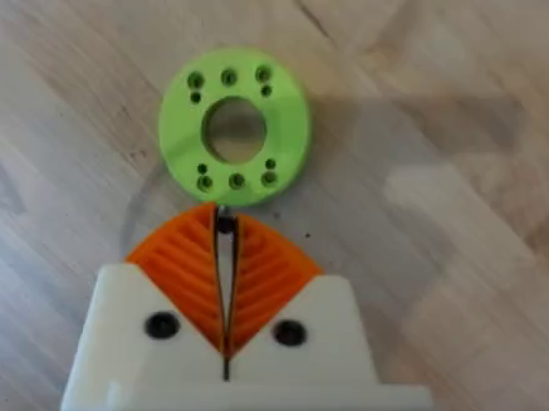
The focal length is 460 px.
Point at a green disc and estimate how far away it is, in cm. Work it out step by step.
Location: (235, 73)
Opposite edges: (234, 48), (234, 205)
Apparent size = 205 − 48 = 157 px
True size ≈ 9.2 cm
Distance from the camera = focal length × true size / apparent size = 460 × 9.2 / 157 = 27.0 cm
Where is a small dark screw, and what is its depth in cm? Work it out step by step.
Location: (162, 326)
Opposite edges: (145, 325), (179, 325)
Apparent size = 179 − 145 = 34 px
True size ≈ 1.1 cm
Distance from the camera = focal length × true size / apparent size = 460 × 1.1 / 34 = 14.9 cm
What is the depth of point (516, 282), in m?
0.291
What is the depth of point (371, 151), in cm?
28.6
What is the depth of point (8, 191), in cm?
31.6
